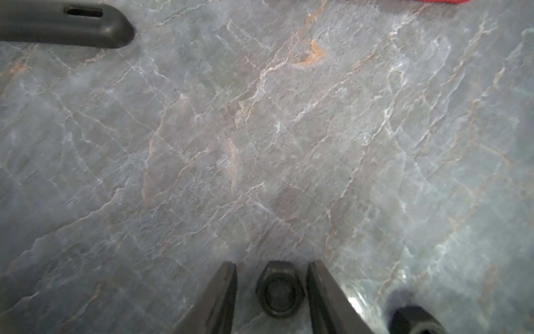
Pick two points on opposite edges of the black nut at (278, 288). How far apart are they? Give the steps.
Actual size ≈ 2.2 cm
Edges: (257, 297), (299, 281)
Apparent size = √((299 − 257)² + (297 − 281)²) = 45 px
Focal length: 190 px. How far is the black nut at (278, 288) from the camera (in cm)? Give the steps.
Distance = focal length × actual size ÷ apparent size = 190 × 2.2 ÷ 45 = 9.3 cm
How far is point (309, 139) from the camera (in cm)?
10.7
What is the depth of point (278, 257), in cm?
10.0
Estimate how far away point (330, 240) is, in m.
0.10
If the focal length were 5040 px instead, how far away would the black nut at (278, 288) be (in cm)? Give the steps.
Distance = focal length × actual size ÷ apparent size = 5040 × 2.2 ÷ 45 = 246.4 cm
